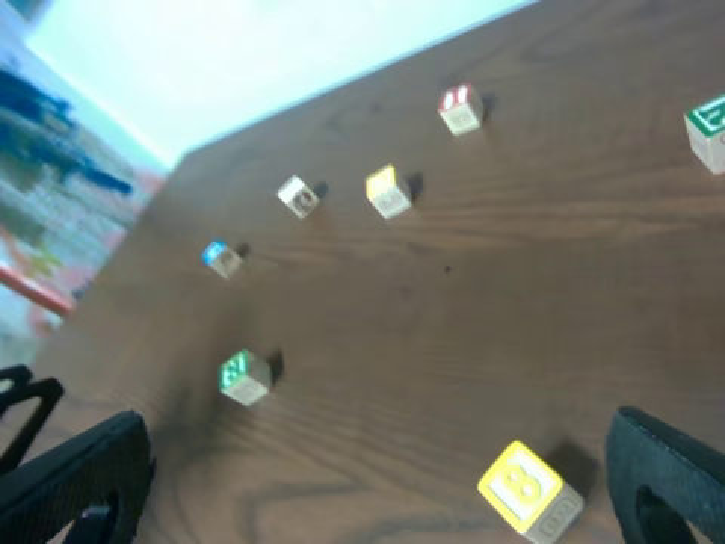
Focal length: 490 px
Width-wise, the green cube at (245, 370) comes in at 4.5 centimetres.
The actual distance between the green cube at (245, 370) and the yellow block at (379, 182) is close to 19.9 centimetres.
